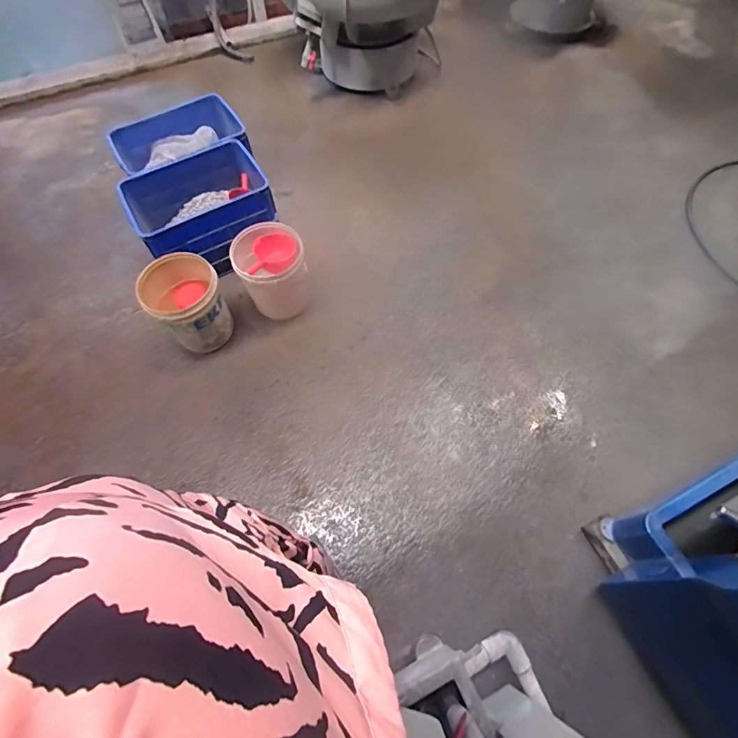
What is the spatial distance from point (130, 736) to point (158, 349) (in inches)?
80.28

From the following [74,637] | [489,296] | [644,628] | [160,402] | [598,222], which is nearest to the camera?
[74,637]

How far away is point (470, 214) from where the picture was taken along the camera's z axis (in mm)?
2325

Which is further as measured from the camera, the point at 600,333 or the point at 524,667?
the point at 600,333

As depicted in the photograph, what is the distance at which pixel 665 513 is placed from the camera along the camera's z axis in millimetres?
1250

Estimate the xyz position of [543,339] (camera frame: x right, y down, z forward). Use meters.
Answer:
(0.827, -0.141, 1.961)

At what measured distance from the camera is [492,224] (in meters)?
2.298

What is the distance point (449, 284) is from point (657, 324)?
99.7 centimetres

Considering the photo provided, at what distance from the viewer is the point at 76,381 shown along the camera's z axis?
1860 millimetres

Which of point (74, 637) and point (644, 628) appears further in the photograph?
point (644, 628)

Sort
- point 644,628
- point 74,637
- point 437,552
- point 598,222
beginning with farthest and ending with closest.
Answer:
point 598,222, point 437,552, point 644,628, point 74,637

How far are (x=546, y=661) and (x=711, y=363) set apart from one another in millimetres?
1436

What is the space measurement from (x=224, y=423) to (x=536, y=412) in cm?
130.5

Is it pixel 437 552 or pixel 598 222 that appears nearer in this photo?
pixel 437 552

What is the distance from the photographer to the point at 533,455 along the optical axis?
164.9 centimetres

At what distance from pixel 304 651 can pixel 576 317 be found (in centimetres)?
215.3

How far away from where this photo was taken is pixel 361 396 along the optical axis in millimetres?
1776

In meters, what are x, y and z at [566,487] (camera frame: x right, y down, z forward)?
(0.763, 0.461, 1.599)

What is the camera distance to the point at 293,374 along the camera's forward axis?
1.836 metres

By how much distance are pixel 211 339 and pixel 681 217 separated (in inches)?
100.32

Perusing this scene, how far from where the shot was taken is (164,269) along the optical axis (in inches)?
68.86

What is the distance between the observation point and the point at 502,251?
223.3 cm

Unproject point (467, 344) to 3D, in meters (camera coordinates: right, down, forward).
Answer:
(0.460, -0.116, 1.935)
